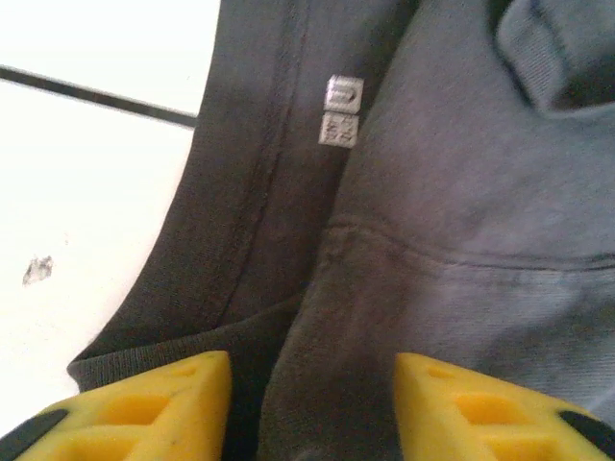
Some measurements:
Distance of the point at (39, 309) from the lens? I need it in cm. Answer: Maybe 10.3 centimeters.
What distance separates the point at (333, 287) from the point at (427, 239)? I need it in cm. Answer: Around 3.0 centimeters.
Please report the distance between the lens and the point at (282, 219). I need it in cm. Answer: Around 10.9 centimeters.
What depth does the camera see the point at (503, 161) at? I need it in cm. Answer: I'd say 11.3 centimeters.
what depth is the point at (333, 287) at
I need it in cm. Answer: The depth is 10.1 centimeters.
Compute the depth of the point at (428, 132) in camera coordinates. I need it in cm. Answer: Roughly 11.0 centimeters from the viewpoint.
